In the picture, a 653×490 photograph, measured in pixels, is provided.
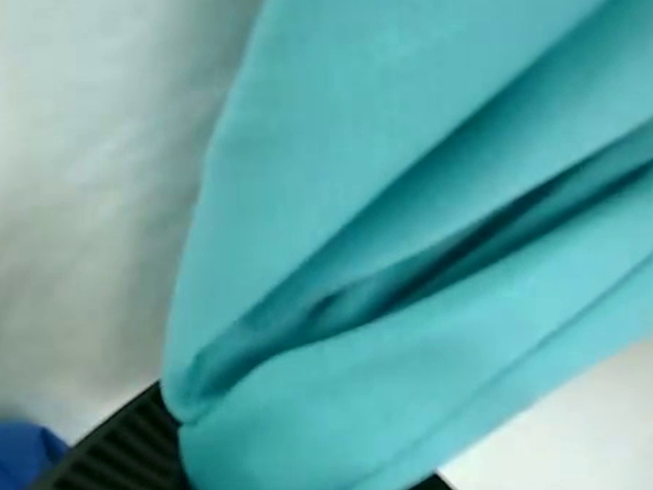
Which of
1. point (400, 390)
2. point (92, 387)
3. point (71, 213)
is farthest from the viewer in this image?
point (92, 387)

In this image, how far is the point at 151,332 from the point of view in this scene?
4.93 inches

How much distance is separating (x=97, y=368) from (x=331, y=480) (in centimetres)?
6.3

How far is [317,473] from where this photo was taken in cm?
8.5

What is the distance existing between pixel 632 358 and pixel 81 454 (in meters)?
0.137

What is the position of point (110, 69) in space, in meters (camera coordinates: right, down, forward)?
(-0.033, -0.026, 0.098)

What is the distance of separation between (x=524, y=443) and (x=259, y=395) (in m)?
0.115

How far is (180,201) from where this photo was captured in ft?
0.368

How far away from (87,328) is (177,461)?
3.7 cm

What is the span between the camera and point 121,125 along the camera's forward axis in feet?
0.337

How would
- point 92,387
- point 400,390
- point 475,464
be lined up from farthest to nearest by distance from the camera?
point 475,464 → point 92,387 → point 400,390

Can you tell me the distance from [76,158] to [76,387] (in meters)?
0.050

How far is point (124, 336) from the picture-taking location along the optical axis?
4.88 inches

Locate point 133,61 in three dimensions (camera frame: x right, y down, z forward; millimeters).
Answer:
(-29, -28, 98)

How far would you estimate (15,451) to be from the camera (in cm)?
12.0

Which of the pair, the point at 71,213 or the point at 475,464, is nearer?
the point at 71,213

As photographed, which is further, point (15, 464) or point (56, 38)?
point (15, 464)

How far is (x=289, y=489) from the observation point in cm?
8.8

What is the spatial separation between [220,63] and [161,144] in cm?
1.6

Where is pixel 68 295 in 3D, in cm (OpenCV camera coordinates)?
(-4.7, 0.9, 11.6)

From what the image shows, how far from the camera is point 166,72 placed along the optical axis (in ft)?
0.329

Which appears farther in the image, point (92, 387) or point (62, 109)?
point (92, 387)

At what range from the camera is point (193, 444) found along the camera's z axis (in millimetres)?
95
